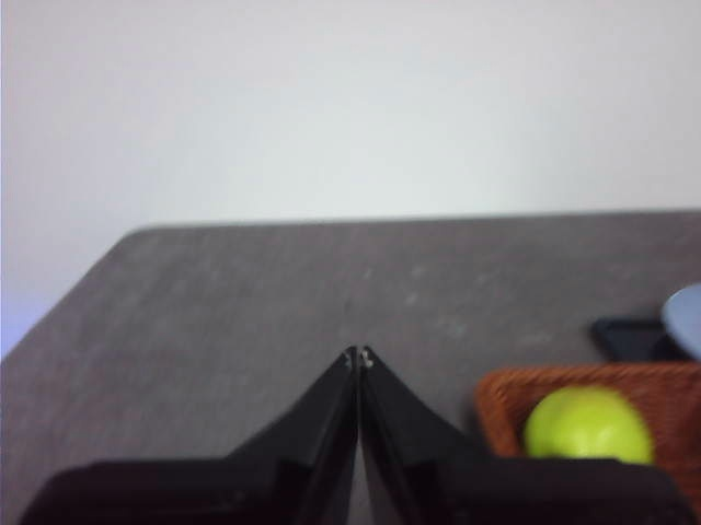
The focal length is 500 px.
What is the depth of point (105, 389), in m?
0.450
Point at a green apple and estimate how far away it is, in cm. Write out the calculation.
Location: (577, 421)
Edges: (528, 419), (647, 426)
Size in pixels = √((647 - 528)² + (426 - 419)²) = 119 px
Real size ≈ 7.2 cm
Depth = focal length · real size / size in pixels = 500 · 7.2 / 119 = 30.3 cm
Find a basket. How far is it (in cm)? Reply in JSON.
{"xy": [663, 388], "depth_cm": 37.0}
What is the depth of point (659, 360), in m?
0.474
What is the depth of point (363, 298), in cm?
59.0
